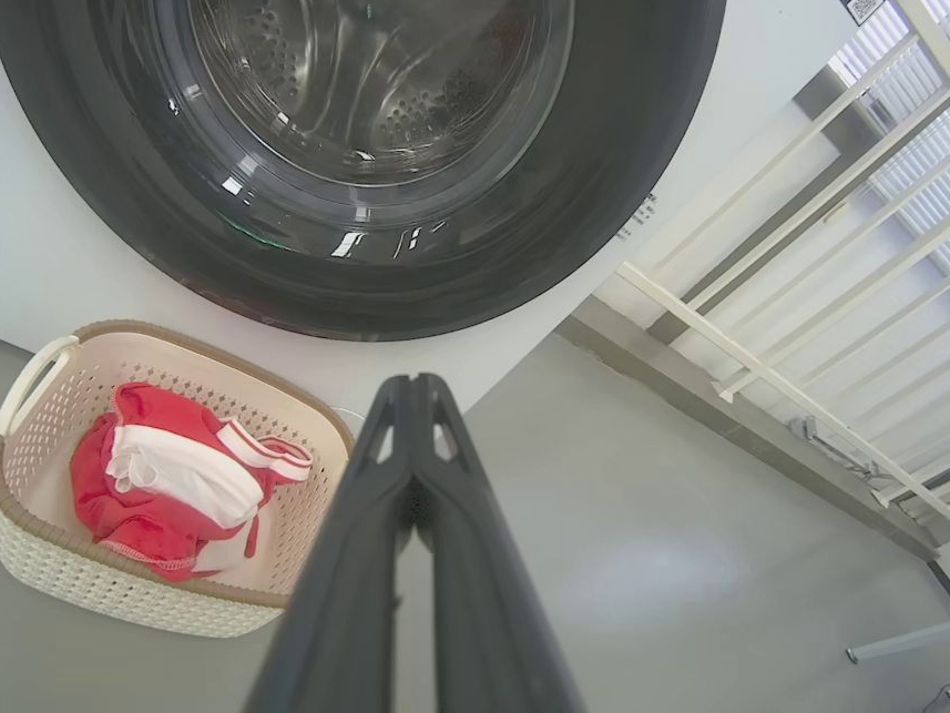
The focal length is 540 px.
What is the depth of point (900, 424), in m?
2.112
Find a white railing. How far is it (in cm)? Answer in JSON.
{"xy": [921, 420], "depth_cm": 210.7}
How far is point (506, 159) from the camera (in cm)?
44.4
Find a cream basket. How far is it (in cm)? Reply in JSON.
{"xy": [113, 354], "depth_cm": 51.7}
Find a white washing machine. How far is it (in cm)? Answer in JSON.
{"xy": [290, 134], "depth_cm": 47.5}
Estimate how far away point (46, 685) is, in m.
0.414
